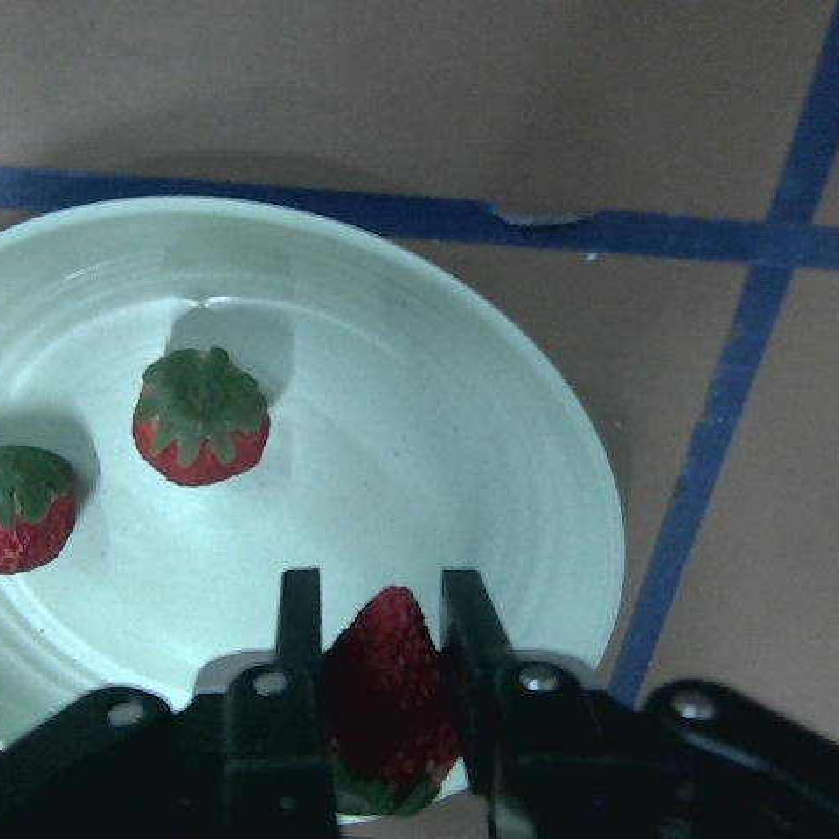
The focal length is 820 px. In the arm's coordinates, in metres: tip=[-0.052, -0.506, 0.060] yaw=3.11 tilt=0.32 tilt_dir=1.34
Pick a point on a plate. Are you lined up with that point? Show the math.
Plate: pixel (434, 446)
Going straight down, the gripper lands at: (383, 615)
Error right in the picture ≈ 0.012 m
Error up in the picture ≈ 0.004 m
Picture right, in the arm's axes = (cos(yaw), sin(yaw)) = (cos(3.11), sin(3.11)) = (-1.000, 0.032)
Picture up, in the arm's axes = (-sin(yaw), cos(yaw)) = (-0.032, -1.000)
Move = error right * picture right + error up * picture up = 0.012 * (-1.000, 0.032) + 0.004 * (-0.032, -1.000) = (-0.012, -0.004) m
Target = tip + move = (-0.052, -0.506) + (-0.012, -0.004) = (-0.064, -0.510) m
Distance to move = sqrt((-0.012)^2 + (-0.004)^2) = 0.013 m
Lined up (within 0.02 m)? 0.013 < 0.02, so yes
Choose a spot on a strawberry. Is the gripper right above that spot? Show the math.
Strawberry: pixel (9, 502)
Going straight down, the gripper lands at: (383, 615)
Error right in the picture ≈ -0.090 m
Error up in the picture ≈ 0.000 m
Picture right, in the arm's axes = (cos(yaw), sin(yaw)) = (cos(3.11), sin(3.11)) = (-1.000, 0.032)
Picture up, in the arm's axes = (-sin(yaw), cos(yaw)) = (-0.032, -1.000)
Move = error right * picture right + error up * picture up = -0.090 * (-1.000, 0.032) + 0.000 * (-0.032, -1.000) = (0.090, -0.003) m
Target = tip + move = (-0.052, -0.506) + (0.090, -0.003) = (0.038, -0.509) m
Distance to move = sqrt(0.090^2 + (-0.003)^2) = 0.090 m
Lined up (within 0.02 m)? 0.090 >= 0.02, so no
